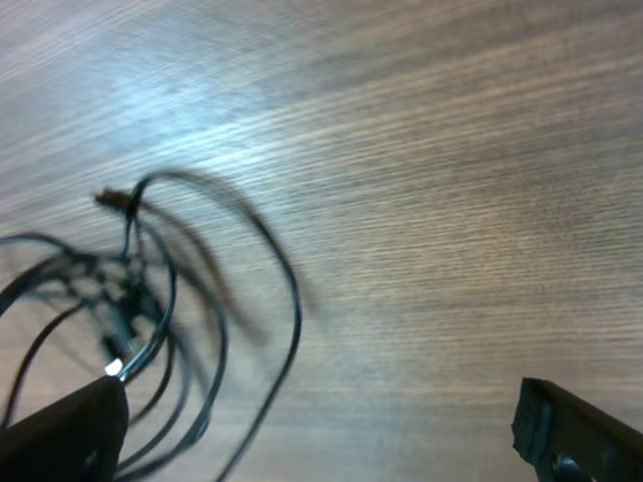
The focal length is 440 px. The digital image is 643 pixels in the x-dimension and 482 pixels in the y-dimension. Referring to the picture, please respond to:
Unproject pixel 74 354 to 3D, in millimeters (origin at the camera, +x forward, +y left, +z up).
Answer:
(296, 168, -77)

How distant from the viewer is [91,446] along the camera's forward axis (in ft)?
0.266

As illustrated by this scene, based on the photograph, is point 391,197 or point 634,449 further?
point 391,197

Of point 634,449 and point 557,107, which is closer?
point 634,449

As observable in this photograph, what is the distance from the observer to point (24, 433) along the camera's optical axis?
6.6 cm

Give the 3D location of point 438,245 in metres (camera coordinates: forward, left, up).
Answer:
(0.181, -0.049, -0.002)

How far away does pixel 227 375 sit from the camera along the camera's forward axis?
0.252 meters

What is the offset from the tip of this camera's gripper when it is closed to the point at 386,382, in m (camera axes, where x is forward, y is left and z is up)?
(0.121, -0.031, -0.036)

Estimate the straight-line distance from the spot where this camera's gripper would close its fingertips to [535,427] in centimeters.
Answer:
4.4

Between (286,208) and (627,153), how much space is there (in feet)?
0.436

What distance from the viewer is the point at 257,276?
0.218m

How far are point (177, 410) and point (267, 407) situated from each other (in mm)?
69

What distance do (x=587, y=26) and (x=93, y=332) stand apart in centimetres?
30.1

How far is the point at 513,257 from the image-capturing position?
6.77 inches

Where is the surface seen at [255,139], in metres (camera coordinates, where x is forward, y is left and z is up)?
(0.191, 0.029, 0.044)

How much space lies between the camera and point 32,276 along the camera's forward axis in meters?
0.279

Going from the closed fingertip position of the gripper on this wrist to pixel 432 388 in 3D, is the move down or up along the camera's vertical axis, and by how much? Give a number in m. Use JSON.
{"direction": "down", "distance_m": 0.037}

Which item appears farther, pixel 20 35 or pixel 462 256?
pixel 20 35

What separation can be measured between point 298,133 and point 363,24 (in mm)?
49

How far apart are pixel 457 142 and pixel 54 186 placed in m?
0.216

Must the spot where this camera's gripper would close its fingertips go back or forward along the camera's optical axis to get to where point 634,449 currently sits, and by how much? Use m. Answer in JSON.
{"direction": "back", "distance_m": 0.032}

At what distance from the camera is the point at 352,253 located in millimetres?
195

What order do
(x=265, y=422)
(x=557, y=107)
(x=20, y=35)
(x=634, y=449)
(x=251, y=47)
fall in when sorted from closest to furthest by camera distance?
(x=634, y=449), (x=557, y=107), (x=251, y=47), (x=20, y=35), (x=265, y=422)

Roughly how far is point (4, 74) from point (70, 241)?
9.4cm

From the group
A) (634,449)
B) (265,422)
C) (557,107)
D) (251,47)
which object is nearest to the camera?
(634,449)

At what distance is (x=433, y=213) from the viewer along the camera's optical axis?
0.579 feet

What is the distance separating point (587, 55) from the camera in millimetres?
140
